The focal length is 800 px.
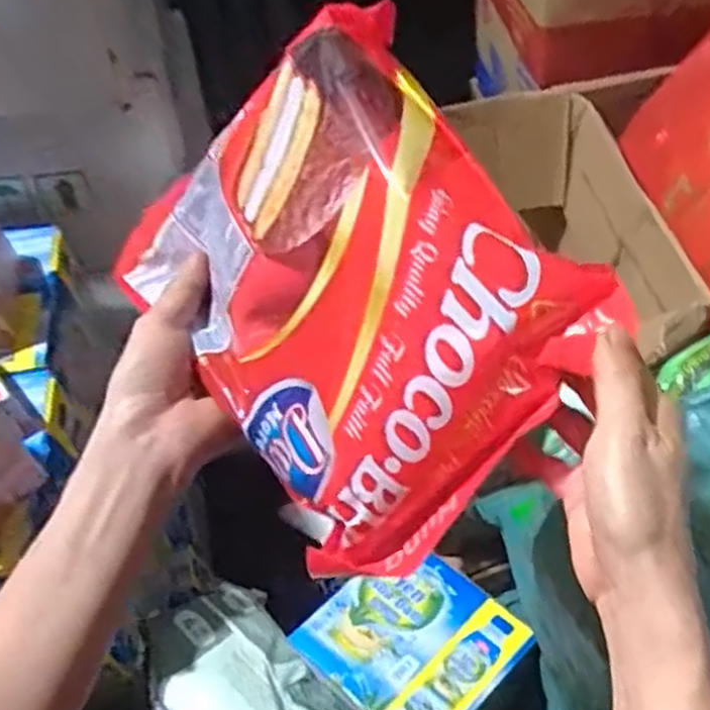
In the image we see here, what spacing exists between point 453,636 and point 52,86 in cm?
82.4

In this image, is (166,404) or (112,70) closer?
(166,404)

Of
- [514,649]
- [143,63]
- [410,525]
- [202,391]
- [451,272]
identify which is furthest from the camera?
[143,63]

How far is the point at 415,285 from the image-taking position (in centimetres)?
36.7

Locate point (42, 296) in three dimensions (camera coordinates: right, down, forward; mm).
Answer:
(-383, -66, 1096)

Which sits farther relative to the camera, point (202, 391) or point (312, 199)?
point (202, 391)

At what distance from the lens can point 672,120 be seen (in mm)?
1182

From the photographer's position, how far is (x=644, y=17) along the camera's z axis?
3.953 feet

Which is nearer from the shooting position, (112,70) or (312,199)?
(312,199)

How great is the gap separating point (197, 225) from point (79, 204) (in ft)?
2.640

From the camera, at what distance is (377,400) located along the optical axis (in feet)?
1.234

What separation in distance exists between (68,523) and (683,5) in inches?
46.13

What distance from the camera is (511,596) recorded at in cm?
114.8

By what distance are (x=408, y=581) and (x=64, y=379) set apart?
1.700 ft

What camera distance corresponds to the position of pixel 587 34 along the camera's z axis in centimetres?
121.3

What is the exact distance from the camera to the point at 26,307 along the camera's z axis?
3.522 ft

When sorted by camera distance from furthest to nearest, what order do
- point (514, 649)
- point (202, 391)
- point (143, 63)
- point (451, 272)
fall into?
point (143, 63)
point (514, 649)
point (202, 391)
point (451, 272)

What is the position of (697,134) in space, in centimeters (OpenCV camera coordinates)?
(51.6, -32.9, 117.8)

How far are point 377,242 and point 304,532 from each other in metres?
1.183

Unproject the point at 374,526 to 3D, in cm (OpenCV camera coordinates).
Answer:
(1.0, 8.7, 39.5)

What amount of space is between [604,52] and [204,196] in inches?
38.18

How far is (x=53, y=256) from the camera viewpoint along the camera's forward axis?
3.718 ft

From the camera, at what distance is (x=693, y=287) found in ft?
3.057
